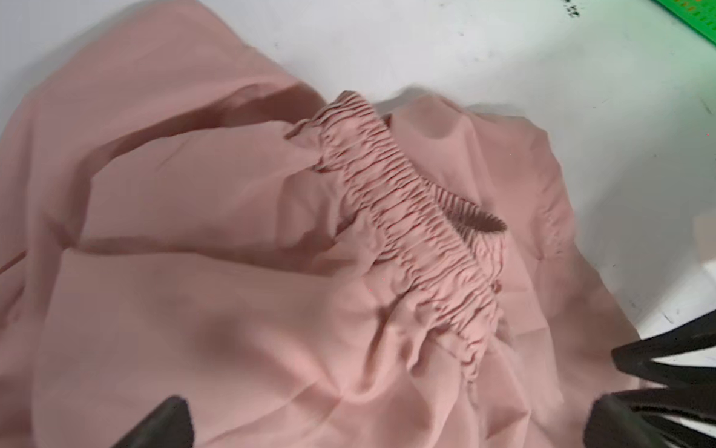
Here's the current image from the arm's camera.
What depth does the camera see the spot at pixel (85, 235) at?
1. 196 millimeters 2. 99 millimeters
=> 1. 196 millimeters
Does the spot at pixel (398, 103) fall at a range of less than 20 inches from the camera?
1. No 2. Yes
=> 2. Yes
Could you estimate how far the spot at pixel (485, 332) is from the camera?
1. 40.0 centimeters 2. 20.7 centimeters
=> 2. 20.7 centimeters
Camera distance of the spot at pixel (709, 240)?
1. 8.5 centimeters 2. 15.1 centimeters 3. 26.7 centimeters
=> 2. 15.1 centimeters
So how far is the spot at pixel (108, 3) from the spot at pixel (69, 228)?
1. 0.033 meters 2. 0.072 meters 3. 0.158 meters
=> 3. 0.158 meters
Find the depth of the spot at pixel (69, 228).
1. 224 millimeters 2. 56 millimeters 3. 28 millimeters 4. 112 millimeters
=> 1. 224 millimeters
